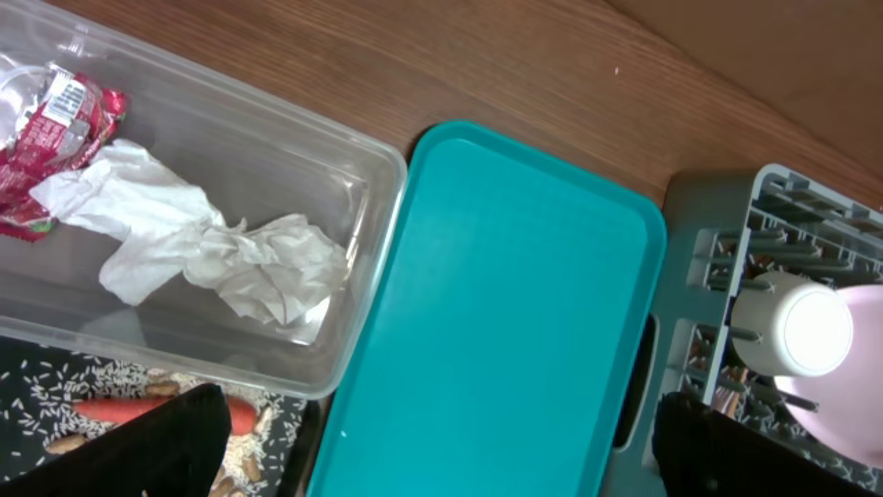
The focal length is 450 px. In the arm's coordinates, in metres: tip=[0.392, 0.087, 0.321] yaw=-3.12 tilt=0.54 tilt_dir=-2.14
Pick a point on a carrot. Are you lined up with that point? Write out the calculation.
Carrot: at (102, 409)
Spot straight below the gripper: (330, 285)
Gap right in the picture ≈ -0.170 m
Gap up in the picture ≈ -0.095 m
Picture right, in the arm's axes = (cos(yaw), sin(yaw)) = (cos(-3.12), sin(-3.12)) = (-1.000, -0.022)
Picture up, in the arm's axes = (-sin(yaw), cos(yaw)) = (0.022, -1.000)
Move = gap right · picture right + gap up · picture up = -0.170 · (-1.000, -0.022) + (-0.095) · (0.022, -1.000) = (0.168, 0.099) m
Goal = tip + move = (0.392, 0.087) + (0.168, 0.099) = (0.560, 0.186) m
Length of the move = √(0.168² + 0.099²) = 0.195 m
Lined up (within 0.02 m)? 0.195 ≥ 0.02, so no
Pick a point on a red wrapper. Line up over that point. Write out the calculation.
Red wrapper: at (77, 116)
Spot straight below the gripper: (330, 285)
Gap right in the picture ≈ -0.167 m
Gap up in the picture ≈ 0.119 m
Picture right, in the arm's axes = (cos(yaw), sin(yaw)) = (cos(-3.12), sin(-3.12)) = (-1.000, -0.022)
Picture up, in the arm's axes = (-sin(yaw), cos(yaw)) = (0.022, -1.000)
Move = gap right · picture right + gap up · picture up = -0.167 · (-1.000, -0.022) + 0.119 · (0.022, -1.000) = (0.170, -0.115) m
Goal = tip + move = (0.392, 0.087) + (0.170, -0.115) = (0.562, -0.028) m
Length of the move = √(0.170² + (-0.115)²) = 0.205 m
Lined up already (within 0.02 m)? 0.205 ≥ 0.02, so no
